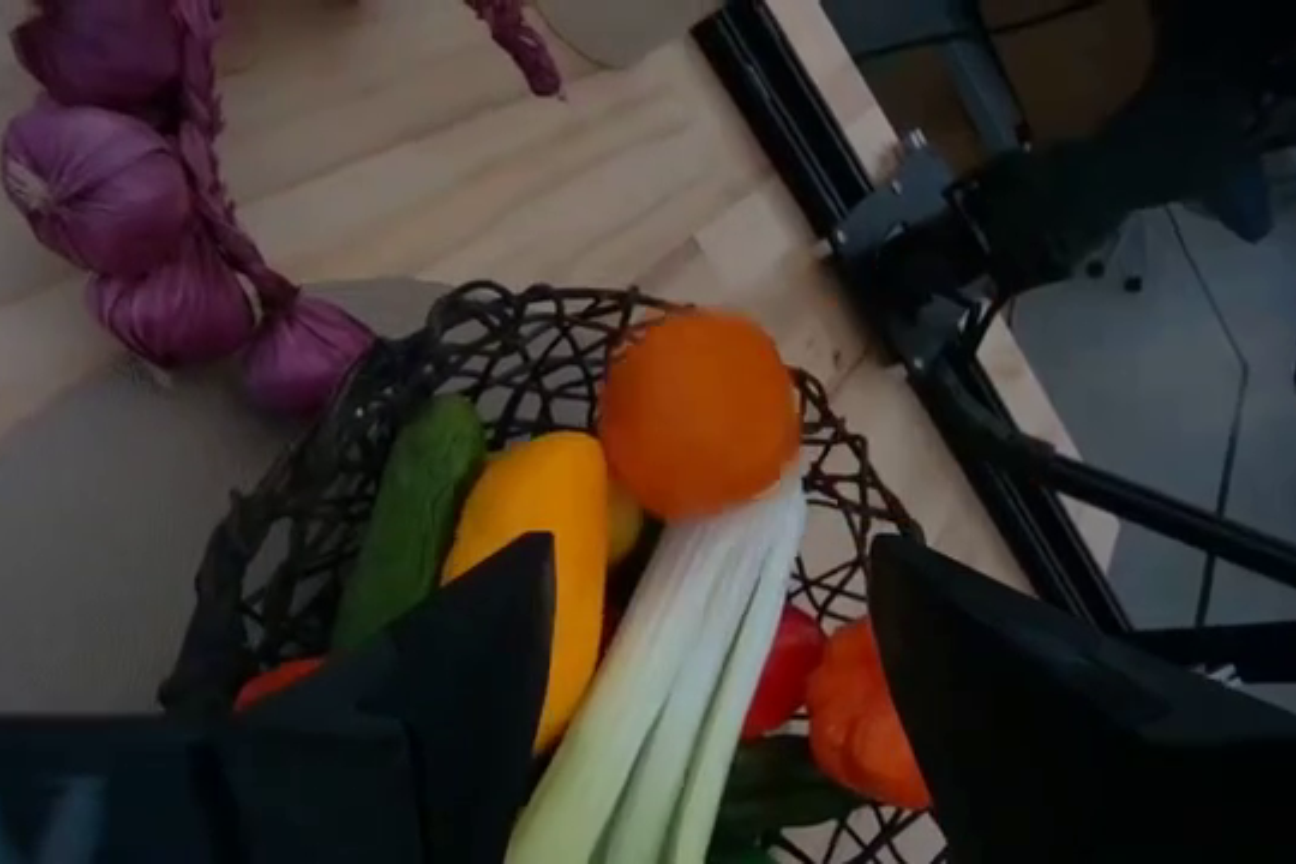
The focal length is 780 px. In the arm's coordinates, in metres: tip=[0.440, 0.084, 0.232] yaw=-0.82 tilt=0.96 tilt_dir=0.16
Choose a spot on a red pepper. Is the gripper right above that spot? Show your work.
Red pepper: pixel (793, 663)
Where the gripper would land: (279, 690)
Gap right in the picture ~ 0.178 m
Gap up in the picture ~ 0.015 m
Picture right, in the arm's axes = (cos(yaw), sin(yaw)) = (cos(-0.82), sin(-0.82)) = (0.682, -0.731)
Picture up, in the arm's axes = (-sin(yaw), cos(yaw)) = (0.731, 0.682)
Move = gap right * picture right + gap up * picture up = 0.178 * (0.682, -0.731) + 0.015 * (0.731, 0.682) = (0.132, -0.120) m
Target = tip + move = (0.440, 0.084) + (0.132, -0.120) = (0.572, -0.036) m
Distance to move = sqrt(0.132**2 + (-0.120)**2) = 0.178 m
Lined up (within 0.02 m)? 0.178 >= 0.02, so no
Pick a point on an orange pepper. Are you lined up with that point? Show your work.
Orange pepper: pixel (862, 747)
Where the gripper would land: (279, 690)
Gap right in the picture ~ 0.180 m
Gap up in the picture ~ -0.019 m
Picture right, in the arm's axes = (cos(yaw), sin(yaw)) = (cos(-0.82), sin(-0.82)) = (0.682, -0.731)
Picture up, in the arm's axes = (-sin(yaw), cos(yaw)) = (0.731, 0.682)
Move = gap right * picture right + gap up * picture up = 0.180 * (0.682, -0.731) + (-0.019) * (0.731, 0.682) = (0.109, -0.145) m
Target = tip + move = (0.440, 0.084) + (0.109, -0.145) = (0.549, -0.061) m
Distance to move = sqrt(0.109**2 + (-0.145)**2) = 0.181 m
Lined up (within 0.02 m)? 0.181 >= 0.02, so no
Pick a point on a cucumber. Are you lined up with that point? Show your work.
Cucumber: pixel (435, 459)
Where the gripper would land: (279, 690)
Gap right in the picture ~ 0.022 m
Gap up in the picture ~ 0.073 m
Picture right, in the arm's axes = (cos(yaw), sin(yaw)) = (cos(-0.82), sin(-0.82)) = (0.682, -0.731)
Picture up, in the arm's axes = (-sin(yaw), cos(yaw)) = (0.731, 0.682)
Move = gap right * picture right + gap up * picture up = 0.022 * (0.682, -0.731) + 0.073 * (0.731, 0.682) = (0.068, 0.034) m
Target = tip + move = (0.440, 0.084) + (0.068, 0.034) = (0.508, 0.118) m
Distance to move = sqrt(0.068**2 + 0.034**2) = 0.076 m
Lined up (within 0.02 m)? 0.076 >= 0.02, so no
